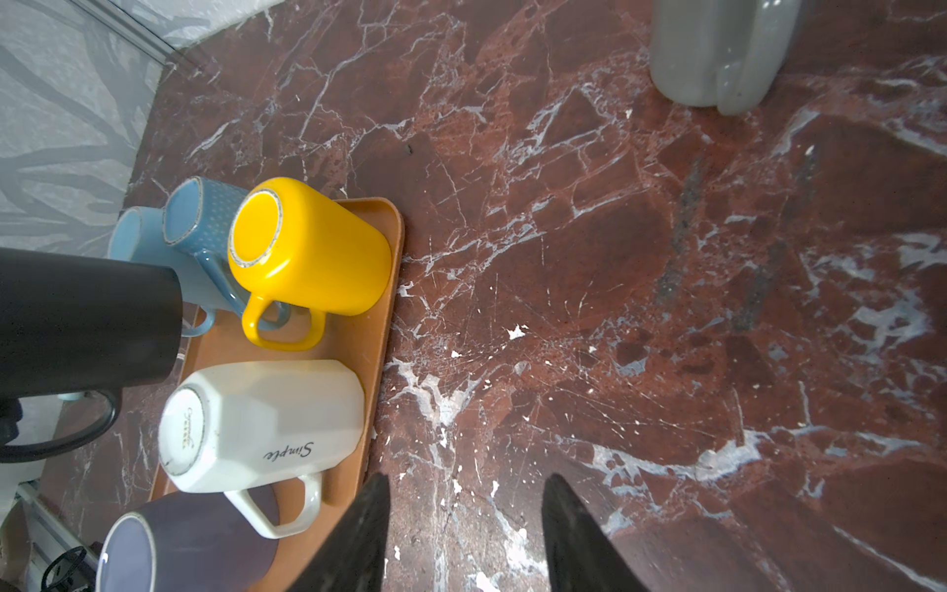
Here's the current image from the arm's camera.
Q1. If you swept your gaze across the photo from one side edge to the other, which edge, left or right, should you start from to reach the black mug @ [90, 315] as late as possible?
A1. right

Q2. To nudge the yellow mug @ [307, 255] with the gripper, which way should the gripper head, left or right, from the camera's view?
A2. left

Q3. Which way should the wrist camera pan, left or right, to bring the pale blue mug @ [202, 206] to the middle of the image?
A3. left

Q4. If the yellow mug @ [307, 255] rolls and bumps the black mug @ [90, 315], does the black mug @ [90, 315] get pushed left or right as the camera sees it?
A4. left

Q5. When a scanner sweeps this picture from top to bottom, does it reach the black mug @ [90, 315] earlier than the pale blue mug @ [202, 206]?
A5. no

